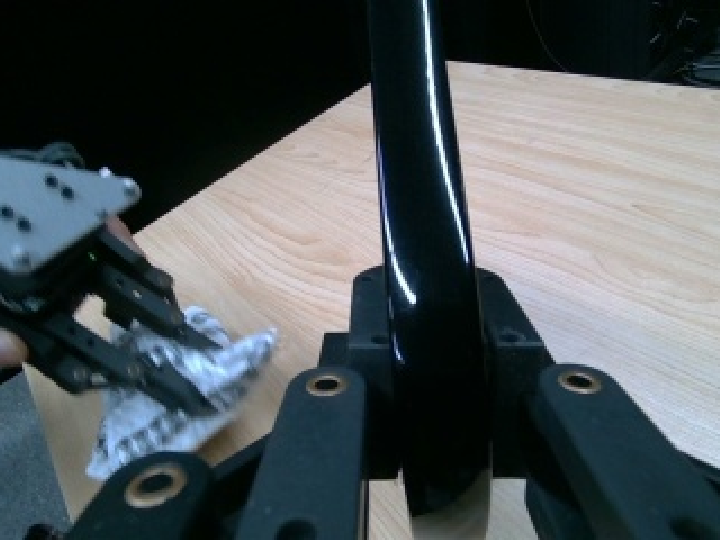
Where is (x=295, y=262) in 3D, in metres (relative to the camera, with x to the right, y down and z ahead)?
(-0.055, -0.007, 0.428)

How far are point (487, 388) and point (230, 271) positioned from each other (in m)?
0.40

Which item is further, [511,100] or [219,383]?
[511,100]

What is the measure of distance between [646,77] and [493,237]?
145.4 cm

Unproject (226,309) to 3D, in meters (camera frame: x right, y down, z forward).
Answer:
(-0.110, 0.033, 0.409)

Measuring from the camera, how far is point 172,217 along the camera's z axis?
55.8 centimetres

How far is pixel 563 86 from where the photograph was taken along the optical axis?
1.678 feet

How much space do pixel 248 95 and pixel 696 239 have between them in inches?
36.93

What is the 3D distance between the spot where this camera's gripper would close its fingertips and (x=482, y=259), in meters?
0.26

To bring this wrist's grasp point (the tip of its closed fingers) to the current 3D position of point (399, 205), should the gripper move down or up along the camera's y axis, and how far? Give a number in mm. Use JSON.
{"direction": "up", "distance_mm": 19}

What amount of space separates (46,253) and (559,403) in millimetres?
191

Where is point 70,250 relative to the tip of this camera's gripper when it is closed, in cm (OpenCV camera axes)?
(-13.2, -1.6, 9.2)

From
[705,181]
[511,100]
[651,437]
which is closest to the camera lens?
[651,437]

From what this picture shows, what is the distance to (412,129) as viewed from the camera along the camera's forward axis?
7.9 cm

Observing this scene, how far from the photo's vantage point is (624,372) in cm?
26.1

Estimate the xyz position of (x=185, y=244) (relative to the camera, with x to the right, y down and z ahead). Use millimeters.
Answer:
(-177, -26, 505)

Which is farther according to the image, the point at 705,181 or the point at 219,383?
the point at 705,181

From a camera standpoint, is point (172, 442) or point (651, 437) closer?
point (651, 437)

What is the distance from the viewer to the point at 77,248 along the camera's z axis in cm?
20.9

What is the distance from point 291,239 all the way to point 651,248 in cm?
29.3

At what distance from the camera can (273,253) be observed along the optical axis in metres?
0.45

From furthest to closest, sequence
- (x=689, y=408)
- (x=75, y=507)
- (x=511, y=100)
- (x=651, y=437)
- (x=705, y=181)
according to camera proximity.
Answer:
1. (x=511, y=100)
2. (x=705, y=181)
3. (x=75, y=507)
4. (x=689, y=408)
5. (x=651, y=437)

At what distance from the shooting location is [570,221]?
0.36 metres

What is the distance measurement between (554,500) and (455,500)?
1.7 centimetres

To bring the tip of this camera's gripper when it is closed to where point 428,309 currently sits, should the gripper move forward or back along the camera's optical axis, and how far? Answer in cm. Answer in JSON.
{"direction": "back", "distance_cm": 3.7}

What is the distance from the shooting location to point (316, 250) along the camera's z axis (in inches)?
16.93

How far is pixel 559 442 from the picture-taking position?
0.201ft
